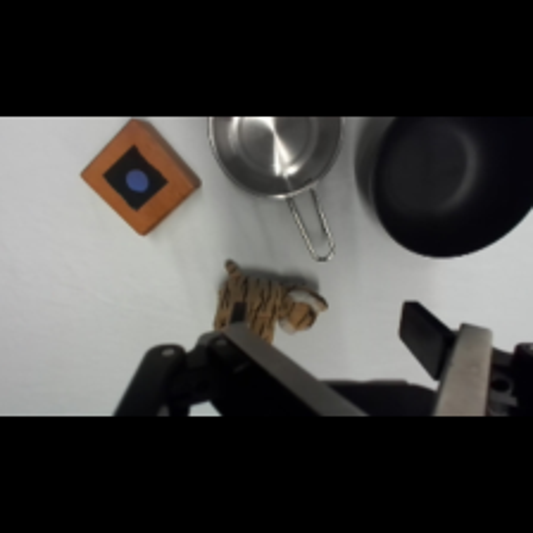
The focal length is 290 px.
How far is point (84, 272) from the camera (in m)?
0.38
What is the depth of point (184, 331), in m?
0.41
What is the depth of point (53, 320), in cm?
40.2
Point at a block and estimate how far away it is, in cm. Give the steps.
Position in the image: (139, 174)
Edge pixels: (111, 207), (170, 148)
Apparent size = √((170 − 111)² + (207 − 148)²) = 83 px
Actual size ≈ 9.1 cm
Distance = focal length × actual size / apparent size = 290 × 9.1 / 83 = 31.8 cm
